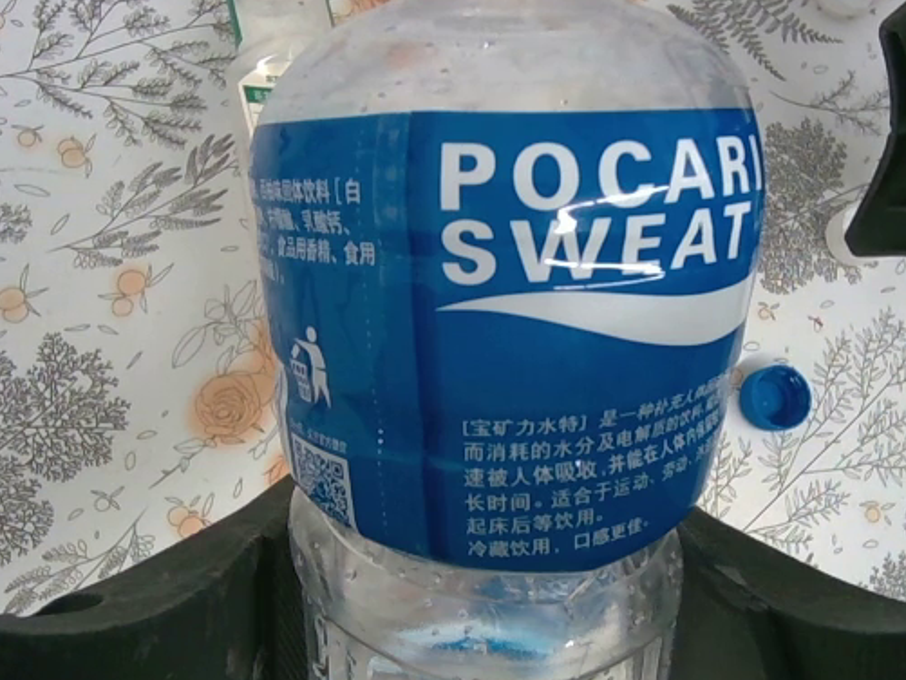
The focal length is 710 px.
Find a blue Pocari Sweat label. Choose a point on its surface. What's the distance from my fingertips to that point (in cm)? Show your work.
Where the fingertips would meet: at (480, 472), depth ≈ 14.9 cm
Blue Pocari Sweat label: at (507, 292), depth ≈ 6.7 cm
Forward = object depth - fingertip depth = 6.7 - 14.9 = -8.2 cm
Right of the fingertips ≈ 0.2 cm
Down from the fingertips ≈ -2.7 cm
Straight-line distance = √(forward² + right² + down²) = √((-8.2)² + 0.2² + (-2.7)²) = 8.6 cm
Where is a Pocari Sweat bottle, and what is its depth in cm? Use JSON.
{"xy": [507, 169], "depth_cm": 6.4}
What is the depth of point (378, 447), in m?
0.07
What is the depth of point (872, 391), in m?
0.35
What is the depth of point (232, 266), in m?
0.31
